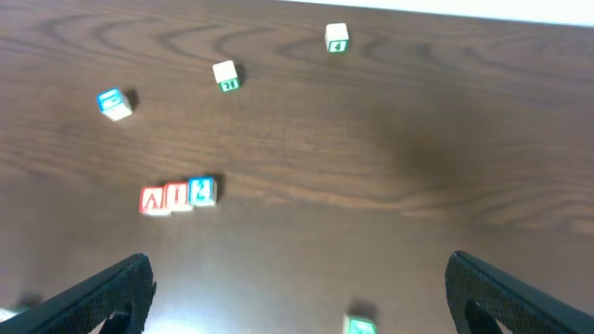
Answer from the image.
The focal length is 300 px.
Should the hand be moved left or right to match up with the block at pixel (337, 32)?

Right for the block at pixel (337, 32).

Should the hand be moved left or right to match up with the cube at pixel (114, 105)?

Left for the cube at pixel (114, 105).

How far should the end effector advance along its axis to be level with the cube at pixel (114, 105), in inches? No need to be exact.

Close to 13 inches.

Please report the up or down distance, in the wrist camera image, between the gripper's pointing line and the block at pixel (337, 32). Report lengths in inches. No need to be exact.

Looks like 3 inches up.

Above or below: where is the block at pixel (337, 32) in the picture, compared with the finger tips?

In the picture, the block at pixel (337, 32) is above the finger tips.

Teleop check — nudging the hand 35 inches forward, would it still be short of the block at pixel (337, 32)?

no

